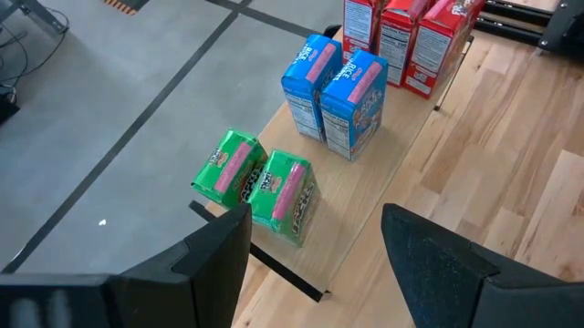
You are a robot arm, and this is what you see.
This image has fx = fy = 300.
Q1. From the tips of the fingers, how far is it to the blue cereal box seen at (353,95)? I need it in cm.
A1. 21.5 cm

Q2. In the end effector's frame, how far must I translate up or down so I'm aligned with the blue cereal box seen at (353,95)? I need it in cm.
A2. Up 2.1 cm

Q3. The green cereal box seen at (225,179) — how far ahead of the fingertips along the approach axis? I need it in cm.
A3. 16.9 cm

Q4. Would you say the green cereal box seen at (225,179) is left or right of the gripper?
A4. Left

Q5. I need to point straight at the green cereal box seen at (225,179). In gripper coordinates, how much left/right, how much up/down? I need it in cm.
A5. Left 7.7 cm / down 5.4 cm

